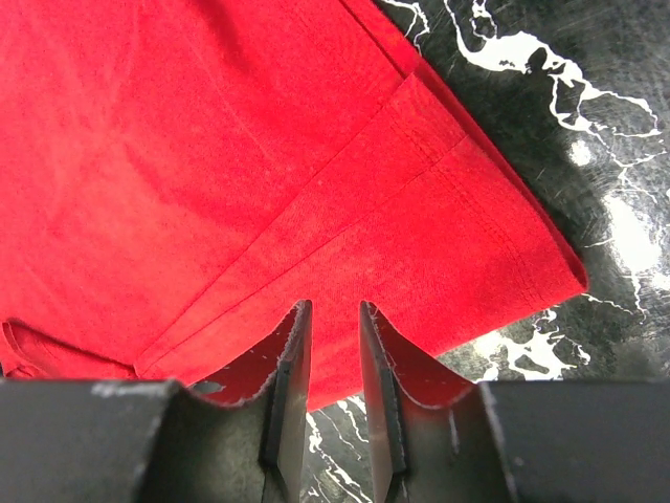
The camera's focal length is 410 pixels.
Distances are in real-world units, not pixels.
distance point <606, 432> to point <180, 410>	3.7 cm
dist point <347, 480> to point <456, 56>	32.1 cm
deeper object, point <347, 480> vs point <180, 410>	Point <347, 480>
point <606, 432> depth (from camera)	3.2 cm
camera depth of point <325, 133>	22.0 cm
point <207, 234> camera range	28.9 cm
lens-to-point <456, 56> distance	18.0 cm
